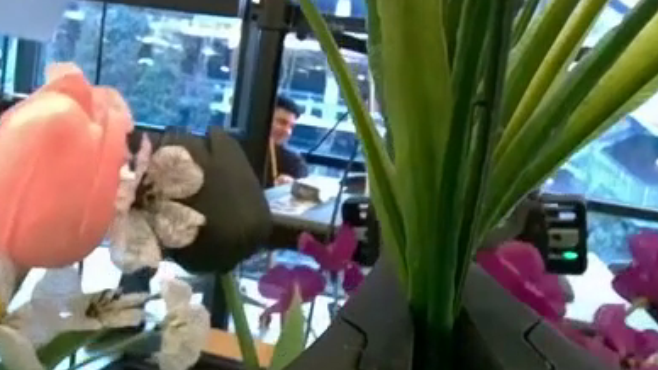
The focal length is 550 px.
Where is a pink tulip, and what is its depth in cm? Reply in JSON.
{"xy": [48, 173], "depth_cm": 12.6}
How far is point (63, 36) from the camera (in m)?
3.355
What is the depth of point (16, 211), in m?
0.127
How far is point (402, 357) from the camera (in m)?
0.065
